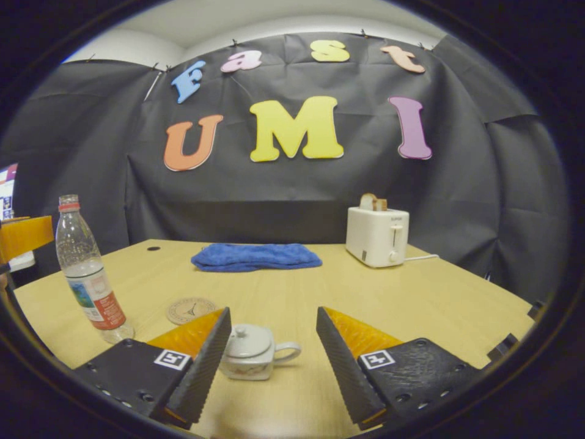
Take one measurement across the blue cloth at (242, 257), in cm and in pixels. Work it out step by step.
True size ≈ 36.9 cm
Edge pixels: (192, 257), (318, 257)
Size in pixels = 318 - 192 = 126 px
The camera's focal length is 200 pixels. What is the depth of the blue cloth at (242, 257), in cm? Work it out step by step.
Distance from the camera = focal length × true size / size in pixels = 200 × 36.9 / 126 = 58.6 cm
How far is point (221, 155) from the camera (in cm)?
78.2
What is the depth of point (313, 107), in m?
0.637
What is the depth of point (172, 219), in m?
0.870
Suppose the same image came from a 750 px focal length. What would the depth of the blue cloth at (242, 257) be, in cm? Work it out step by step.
Distance from the camera = focal length × true size / size in pixels = 750 × 36.9 / 126 = 219.6 cm
